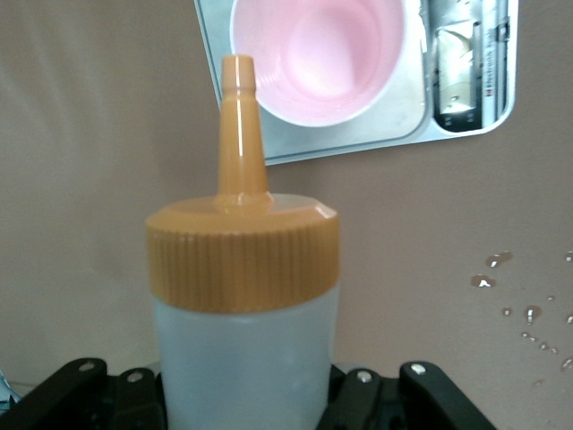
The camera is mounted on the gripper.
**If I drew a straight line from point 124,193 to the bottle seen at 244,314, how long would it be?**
around 12.1 inches

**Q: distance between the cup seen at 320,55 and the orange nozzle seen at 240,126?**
around 4.8 inches

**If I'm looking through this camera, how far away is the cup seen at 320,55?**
around 8.9 inches

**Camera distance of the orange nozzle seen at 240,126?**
around 5.3 inches

